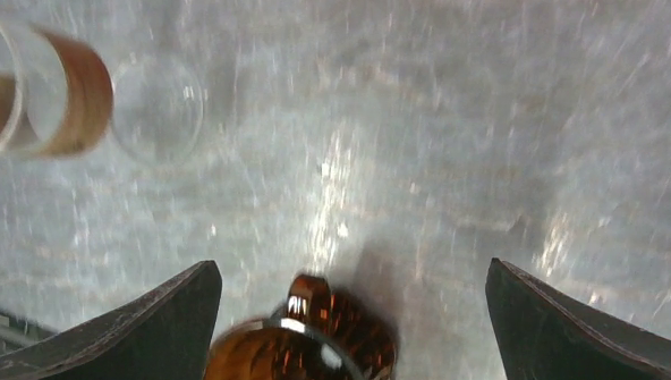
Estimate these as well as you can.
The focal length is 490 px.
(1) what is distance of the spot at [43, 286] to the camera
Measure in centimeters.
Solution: about 41.5 cm
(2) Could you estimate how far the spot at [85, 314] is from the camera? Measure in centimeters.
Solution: about 40.2 cm
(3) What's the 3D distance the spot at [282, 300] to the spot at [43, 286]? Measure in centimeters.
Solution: about 22.0 cm
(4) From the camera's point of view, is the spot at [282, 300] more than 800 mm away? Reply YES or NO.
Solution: NO
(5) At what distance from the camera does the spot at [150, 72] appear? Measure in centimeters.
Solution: about 36.5 cm
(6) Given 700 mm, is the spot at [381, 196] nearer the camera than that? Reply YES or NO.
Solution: YES
